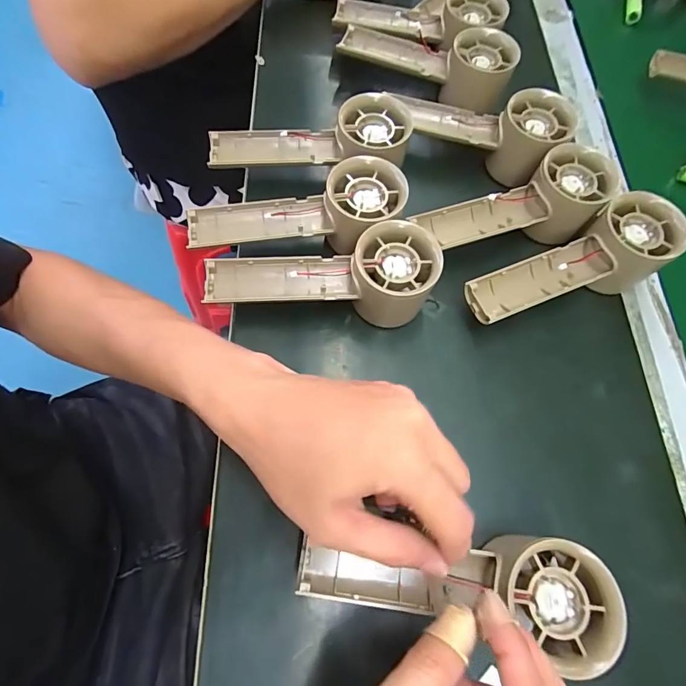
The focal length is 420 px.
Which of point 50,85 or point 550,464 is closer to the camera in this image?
point 550,464

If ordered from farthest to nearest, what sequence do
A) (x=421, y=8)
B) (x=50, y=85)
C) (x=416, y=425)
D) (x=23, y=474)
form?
(x=50, y=85)
(x=421, y=8)
(x=23, y=474)
(x=416, y=425)

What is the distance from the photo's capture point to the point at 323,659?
10.54 inches

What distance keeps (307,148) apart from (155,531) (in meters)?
0.379

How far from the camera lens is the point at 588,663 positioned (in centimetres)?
19.9

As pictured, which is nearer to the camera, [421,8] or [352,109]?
[352,109]

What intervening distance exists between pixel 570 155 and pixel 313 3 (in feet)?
1.136

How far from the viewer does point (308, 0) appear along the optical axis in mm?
456

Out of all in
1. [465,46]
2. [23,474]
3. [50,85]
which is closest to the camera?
[23,474]

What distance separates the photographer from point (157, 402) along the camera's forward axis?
1.486 ft

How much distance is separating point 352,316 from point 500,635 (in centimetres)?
20.5

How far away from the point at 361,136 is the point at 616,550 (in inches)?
13.01

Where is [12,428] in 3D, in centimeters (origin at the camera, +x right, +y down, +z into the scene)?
(-24.0, 6.2, 30.6)

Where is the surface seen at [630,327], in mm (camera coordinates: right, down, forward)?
(224, -13, 327)

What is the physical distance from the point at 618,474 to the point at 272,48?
0.510 metres

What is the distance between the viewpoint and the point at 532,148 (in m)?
0.325

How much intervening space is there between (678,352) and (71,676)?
20.54 inches

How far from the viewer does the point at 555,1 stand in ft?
1.569

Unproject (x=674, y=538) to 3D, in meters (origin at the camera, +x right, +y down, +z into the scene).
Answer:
(0.211, 0.124, 0.271)

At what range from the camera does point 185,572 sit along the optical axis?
0.395 meters

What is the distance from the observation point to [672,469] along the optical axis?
0.952 feet

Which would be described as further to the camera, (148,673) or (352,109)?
(148,673)

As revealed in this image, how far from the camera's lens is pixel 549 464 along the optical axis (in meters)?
0.289
